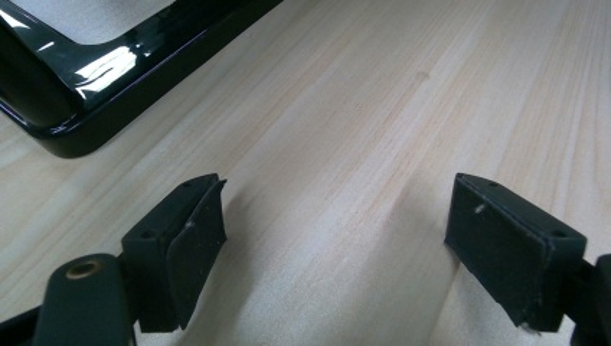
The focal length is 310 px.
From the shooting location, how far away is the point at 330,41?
0.151 metres

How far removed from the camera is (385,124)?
0.128 meters

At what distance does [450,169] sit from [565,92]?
7.2 cm

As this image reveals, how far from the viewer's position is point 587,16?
0.165m

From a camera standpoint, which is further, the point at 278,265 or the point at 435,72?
the point at 435,72

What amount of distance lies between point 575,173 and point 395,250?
0.256 ft

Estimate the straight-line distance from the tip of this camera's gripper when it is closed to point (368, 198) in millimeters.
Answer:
13

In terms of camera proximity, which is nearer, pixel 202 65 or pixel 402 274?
pixel 402 274

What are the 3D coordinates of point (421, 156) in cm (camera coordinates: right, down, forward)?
(4.4, -0.6, 12.0)

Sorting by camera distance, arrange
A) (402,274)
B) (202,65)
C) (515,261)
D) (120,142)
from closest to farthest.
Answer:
(515,261), (402,274), (120,142), (202,65)

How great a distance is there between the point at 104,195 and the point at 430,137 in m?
0.124

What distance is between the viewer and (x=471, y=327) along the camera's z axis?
0.091m

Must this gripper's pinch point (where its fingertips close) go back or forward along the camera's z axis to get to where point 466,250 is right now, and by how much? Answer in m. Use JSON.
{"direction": "back", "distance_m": 0.031}

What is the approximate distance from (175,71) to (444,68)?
0.120 meters

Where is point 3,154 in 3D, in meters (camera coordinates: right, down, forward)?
(-0.114, -0.007, 0.117)

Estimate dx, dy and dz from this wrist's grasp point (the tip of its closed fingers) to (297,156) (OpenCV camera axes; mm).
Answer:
(-13, -14, 6)

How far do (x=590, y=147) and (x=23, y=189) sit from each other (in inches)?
8.42

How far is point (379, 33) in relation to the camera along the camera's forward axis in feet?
0.508

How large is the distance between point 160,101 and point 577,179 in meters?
0.166

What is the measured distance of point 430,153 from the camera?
0.121m

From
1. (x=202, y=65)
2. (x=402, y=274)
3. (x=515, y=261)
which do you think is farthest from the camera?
(x=202, y=65)

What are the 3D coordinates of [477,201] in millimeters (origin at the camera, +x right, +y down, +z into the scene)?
(40, 6, 72)

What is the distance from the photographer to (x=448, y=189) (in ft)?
0.373

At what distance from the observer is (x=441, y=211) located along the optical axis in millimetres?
110

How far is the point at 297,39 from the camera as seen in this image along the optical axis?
0.152 meters

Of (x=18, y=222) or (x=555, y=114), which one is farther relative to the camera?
(x=555, y=114)

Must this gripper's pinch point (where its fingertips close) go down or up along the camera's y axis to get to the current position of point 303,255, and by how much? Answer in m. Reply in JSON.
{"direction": "down", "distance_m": 0.019}
